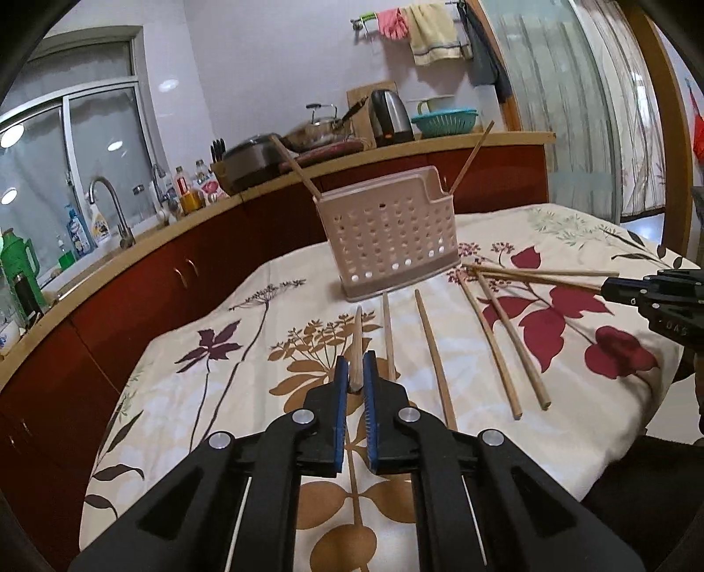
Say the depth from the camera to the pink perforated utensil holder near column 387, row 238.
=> ~0.342 m
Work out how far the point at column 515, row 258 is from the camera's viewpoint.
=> ~0.356 m
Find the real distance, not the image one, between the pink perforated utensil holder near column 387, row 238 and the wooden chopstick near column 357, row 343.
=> ~0.143 m
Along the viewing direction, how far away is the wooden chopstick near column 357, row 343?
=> ~0.288 m
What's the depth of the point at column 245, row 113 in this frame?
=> ~1.274 m
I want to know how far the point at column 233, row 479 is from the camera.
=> ~0.053 m
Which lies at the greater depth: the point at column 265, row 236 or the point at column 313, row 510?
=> the point at column 265, row 236
